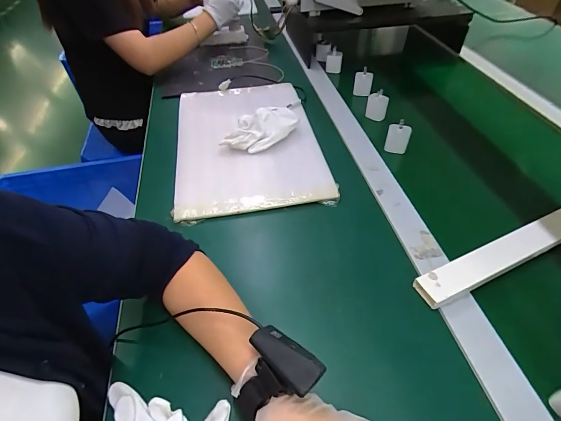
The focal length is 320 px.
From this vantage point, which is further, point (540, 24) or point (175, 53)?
point (540, 24)

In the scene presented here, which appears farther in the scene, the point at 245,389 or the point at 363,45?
the point at 363,45

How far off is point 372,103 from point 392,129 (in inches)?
4.56

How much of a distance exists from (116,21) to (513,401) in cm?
97.8

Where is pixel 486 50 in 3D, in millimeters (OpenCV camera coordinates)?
(617, -478, 969)

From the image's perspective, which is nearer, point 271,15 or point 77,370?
point 77,370

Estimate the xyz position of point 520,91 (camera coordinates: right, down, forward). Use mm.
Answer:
(571, -284, 771)

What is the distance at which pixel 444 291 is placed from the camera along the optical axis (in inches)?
16.00

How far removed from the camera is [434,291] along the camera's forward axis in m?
0.408

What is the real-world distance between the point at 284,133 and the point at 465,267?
391 mm

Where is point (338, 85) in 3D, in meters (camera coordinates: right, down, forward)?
(0.157, -0.337, 0.877)

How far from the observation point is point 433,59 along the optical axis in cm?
97.9

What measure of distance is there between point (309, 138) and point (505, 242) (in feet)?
1.197

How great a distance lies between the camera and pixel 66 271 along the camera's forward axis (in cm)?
26.3

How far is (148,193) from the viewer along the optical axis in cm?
85.4

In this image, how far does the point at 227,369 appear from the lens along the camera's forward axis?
33.9cm

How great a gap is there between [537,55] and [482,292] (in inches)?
33.02

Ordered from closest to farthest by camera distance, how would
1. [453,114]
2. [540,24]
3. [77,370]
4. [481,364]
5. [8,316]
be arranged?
[8,316], [77,370], [481,364], [453,114], [540,24]

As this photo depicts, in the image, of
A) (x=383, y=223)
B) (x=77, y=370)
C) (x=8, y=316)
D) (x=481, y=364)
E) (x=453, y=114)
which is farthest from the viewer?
(x=453, y=114)

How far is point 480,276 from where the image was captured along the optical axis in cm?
41.7

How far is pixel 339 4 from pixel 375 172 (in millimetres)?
520

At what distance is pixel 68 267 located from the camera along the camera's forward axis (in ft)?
0.868

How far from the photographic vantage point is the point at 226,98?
0.767 meters
